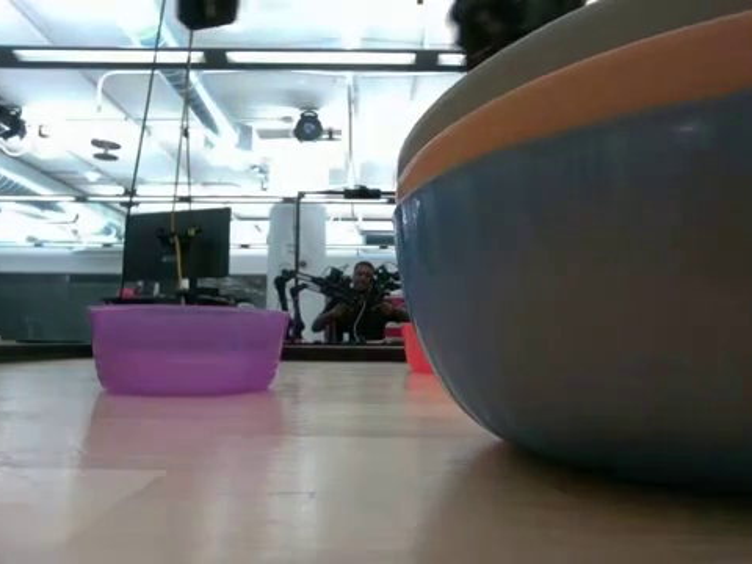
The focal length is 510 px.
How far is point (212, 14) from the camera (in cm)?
51.2
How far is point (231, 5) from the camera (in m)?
0.520
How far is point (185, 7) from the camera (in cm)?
48.1
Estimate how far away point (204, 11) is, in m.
0.507
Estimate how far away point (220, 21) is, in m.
0.517
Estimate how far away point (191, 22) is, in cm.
49.4
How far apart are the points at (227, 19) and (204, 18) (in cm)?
2.6
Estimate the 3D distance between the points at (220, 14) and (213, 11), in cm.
1.4
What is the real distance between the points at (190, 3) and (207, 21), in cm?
2.9
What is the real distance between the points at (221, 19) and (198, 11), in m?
0.023
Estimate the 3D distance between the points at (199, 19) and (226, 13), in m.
0.034
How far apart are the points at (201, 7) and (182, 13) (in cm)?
2.6
